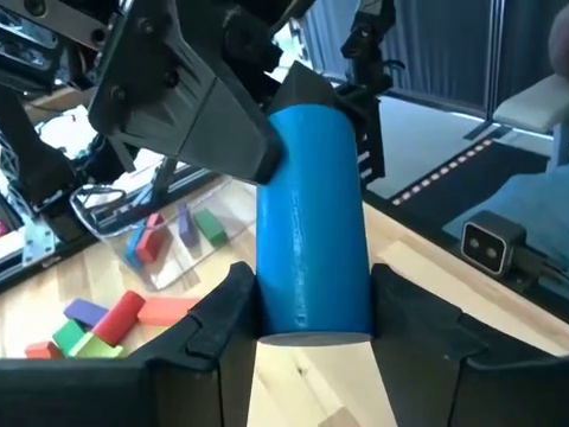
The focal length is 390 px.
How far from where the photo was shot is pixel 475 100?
7.172 feet

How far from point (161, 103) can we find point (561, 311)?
13.87 inches

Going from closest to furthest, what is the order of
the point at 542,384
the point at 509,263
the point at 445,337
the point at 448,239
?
1. the point at 542,384
2. the point at 445,337
3. the point at 509,263
4. the point at 448,239

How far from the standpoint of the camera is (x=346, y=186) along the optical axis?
0.355 feet

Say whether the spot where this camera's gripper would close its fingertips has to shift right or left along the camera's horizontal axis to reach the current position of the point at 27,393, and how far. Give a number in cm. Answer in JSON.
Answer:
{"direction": "left", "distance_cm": 3.1}

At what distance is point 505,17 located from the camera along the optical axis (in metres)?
1.802

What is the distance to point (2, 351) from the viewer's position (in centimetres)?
45.7

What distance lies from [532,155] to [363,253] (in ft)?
6.764

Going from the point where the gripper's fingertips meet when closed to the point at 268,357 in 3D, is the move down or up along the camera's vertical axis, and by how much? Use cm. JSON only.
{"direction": "down", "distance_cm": 11.6}

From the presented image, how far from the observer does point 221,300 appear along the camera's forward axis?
0.080m

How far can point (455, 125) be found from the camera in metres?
2.207

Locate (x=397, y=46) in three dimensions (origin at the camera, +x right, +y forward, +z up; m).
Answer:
(0.722, 2.474, 1.065)

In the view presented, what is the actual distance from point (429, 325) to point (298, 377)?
29.8cm

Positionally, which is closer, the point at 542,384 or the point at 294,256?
the point at 542,384

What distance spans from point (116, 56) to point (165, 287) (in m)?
0.381

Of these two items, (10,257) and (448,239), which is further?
(10,257)

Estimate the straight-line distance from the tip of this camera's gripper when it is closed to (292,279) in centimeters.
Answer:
1.8

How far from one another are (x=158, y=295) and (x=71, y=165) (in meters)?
0.260

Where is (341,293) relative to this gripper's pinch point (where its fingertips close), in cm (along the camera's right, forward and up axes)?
(0.6, -1.9, 0.1)

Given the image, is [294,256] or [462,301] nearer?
[294,256]

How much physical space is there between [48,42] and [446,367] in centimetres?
16.2

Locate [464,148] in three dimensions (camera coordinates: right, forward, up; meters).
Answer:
(0.920, 1.992, 0.331)

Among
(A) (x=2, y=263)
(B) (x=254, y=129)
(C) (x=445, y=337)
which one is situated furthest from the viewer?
(A) (x=2, y=263)

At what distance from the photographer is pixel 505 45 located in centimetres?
187.1

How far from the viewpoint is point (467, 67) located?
212.0cm

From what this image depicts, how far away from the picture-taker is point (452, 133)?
2.138m

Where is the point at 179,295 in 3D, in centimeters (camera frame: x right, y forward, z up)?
(-12.6, 45.6, -9.9)
